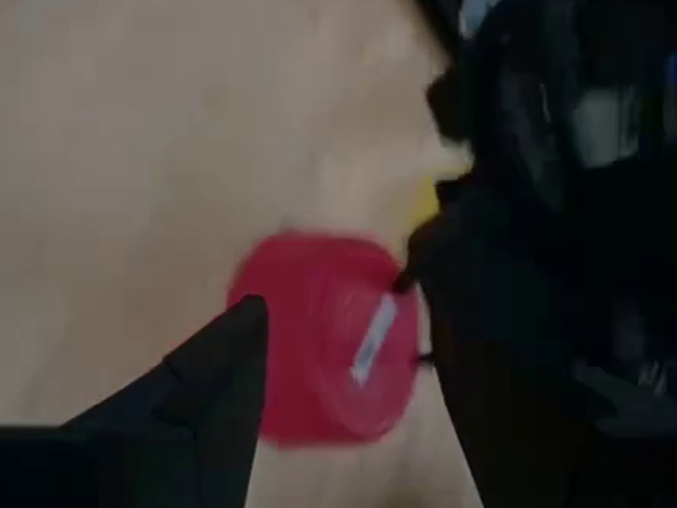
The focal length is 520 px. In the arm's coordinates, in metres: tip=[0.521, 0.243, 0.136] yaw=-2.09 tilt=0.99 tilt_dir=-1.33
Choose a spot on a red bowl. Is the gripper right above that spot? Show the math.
Red bowl: pixel (320, 338)
Spot straight below the gripper: (85, 335)
Offset right in the image ≈ 0.094 m
Offset up in the image ≈ 0.002 m
Image right, in the arm's axes = (cos(yaw), sin(yaw)) = (cos(-2.09), sin(-2.09)) = (-0.496, -0.868)
Image up, in the arm's axes = (-sin(yaw), cos(yaw)) = (0.868, -0.496)
Move = offset right × image right + offset up × image up = 0.094 × (-0.496, -0.868) + 0.002 × (0.868, -0.496) = (-0.045, -0.083) m
New position = tip + move = (0.521, 0.243) + (-0.045, -0.083) = (0.476, 0.160) m
Length of the move = √((-0.045)² + (-0.083)²) = 0.094 m
Lined up (within 0.02 m)? 0.094 ≥ 0.02, so no
